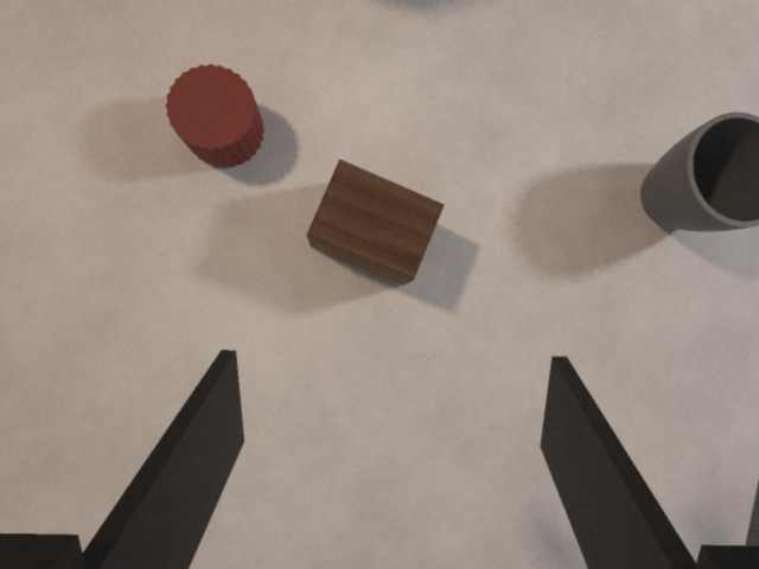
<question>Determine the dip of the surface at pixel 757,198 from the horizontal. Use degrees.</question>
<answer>84</answer>
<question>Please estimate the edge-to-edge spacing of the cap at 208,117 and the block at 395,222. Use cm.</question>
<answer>4.5</answer>
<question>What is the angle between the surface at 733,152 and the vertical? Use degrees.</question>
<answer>9</answer>
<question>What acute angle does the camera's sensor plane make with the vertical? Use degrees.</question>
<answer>84</answer>
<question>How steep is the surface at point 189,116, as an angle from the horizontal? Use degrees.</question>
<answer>0</answer>
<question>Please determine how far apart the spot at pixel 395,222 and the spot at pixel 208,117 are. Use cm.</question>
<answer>10.1</answer>
